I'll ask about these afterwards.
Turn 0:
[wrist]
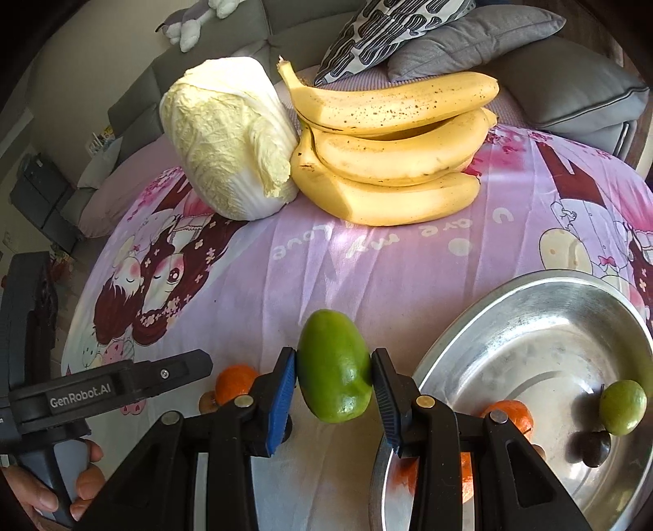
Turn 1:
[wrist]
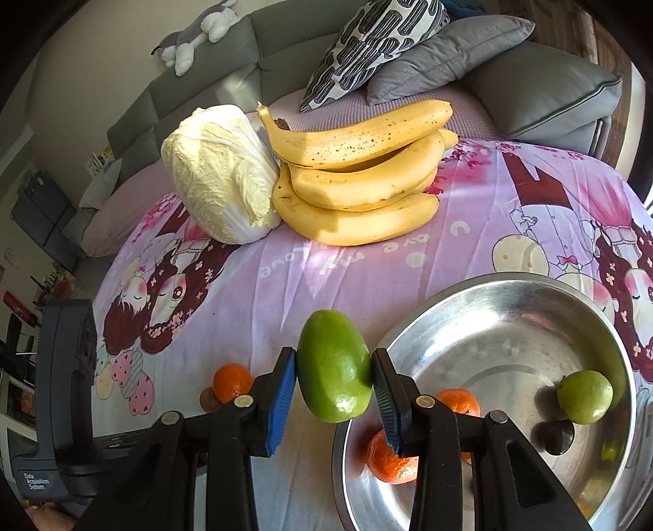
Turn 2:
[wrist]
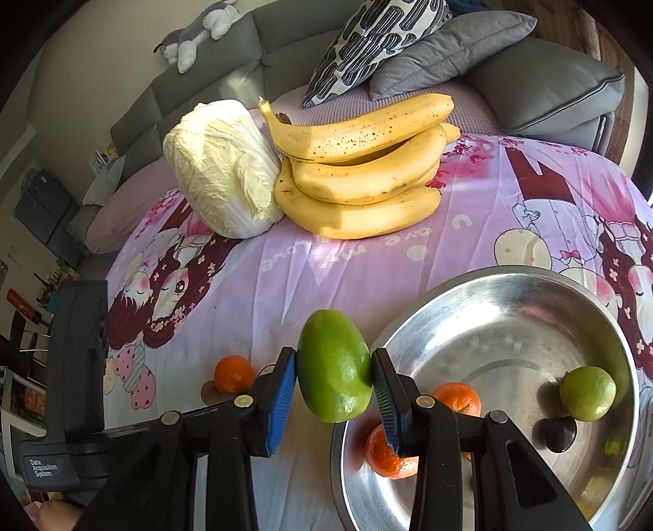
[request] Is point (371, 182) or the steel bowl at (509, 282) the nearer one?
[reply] steel bowl at (509, 282)
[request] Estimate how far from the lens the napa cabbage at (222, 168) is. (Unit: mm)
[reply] 186
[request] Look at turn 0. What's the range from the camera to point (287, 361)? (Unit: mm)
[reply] 106
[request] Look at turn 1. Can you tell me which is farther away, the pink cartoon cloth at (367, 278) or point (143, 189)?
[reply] point (143, 189)
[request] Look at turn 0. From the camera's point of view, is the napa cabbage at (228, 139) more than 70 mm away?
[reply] yep
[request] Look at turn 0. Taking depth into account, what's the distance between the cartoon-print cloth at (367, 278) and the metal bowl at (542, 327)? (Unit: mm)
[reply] 136
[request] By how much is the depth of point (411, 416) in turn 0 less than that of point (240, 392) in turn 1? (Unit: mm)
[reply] 106
